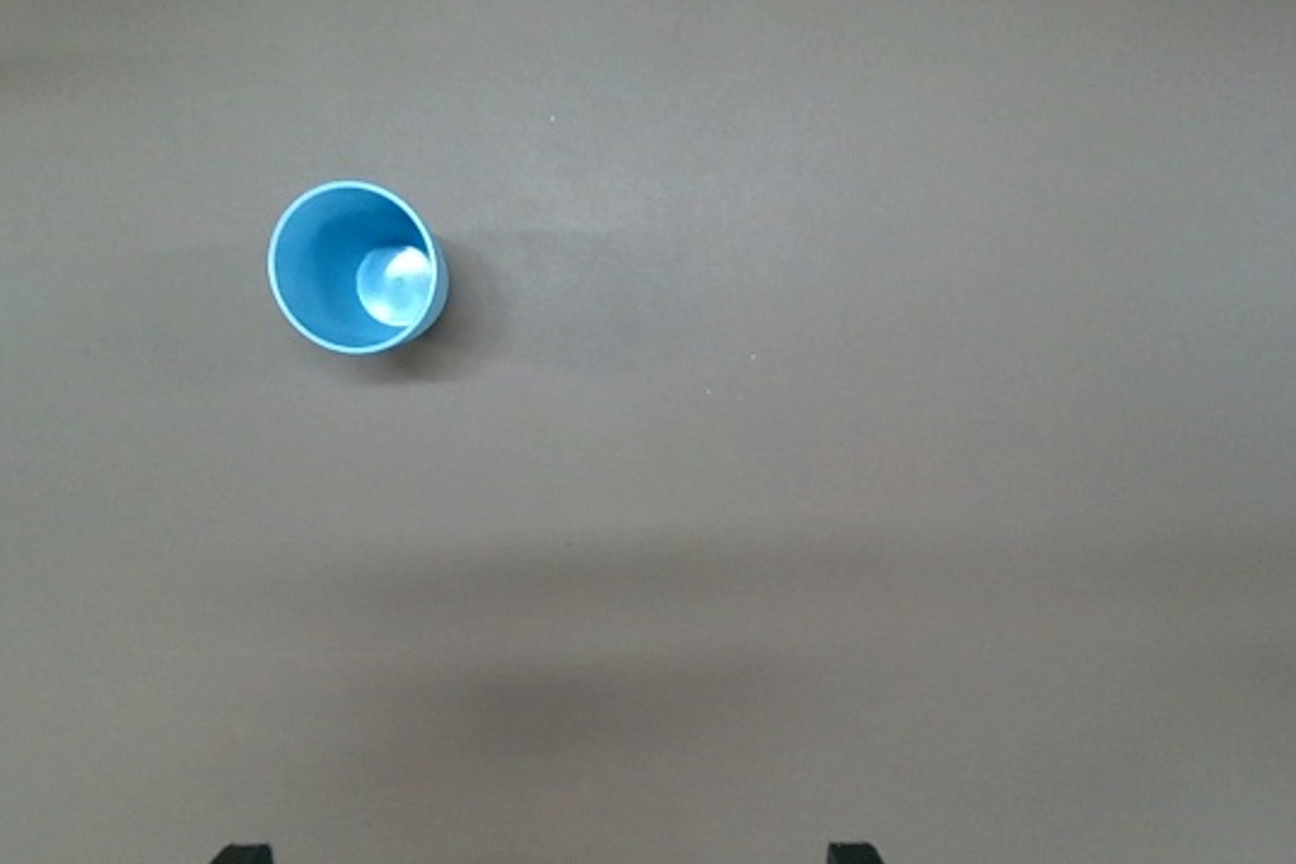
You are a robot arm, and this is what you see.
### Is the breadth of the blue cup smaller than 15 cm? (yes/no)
yes

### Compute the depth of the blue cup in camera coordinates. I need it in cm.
52.4 cm

